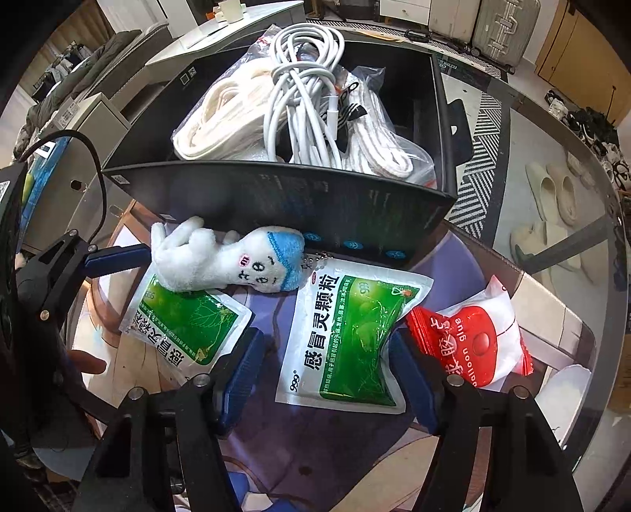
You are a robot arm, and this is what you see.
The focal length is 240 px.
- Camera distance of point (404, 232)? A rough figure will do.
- 0.09 meters
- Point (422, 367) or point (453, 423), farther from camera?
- point (422, 367)
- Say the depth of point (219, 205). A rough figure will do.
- 0.11 meters
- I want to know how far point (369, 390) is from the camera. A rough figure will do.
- 0.11 meters
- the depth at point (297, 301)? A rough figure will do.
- 0.13 meters
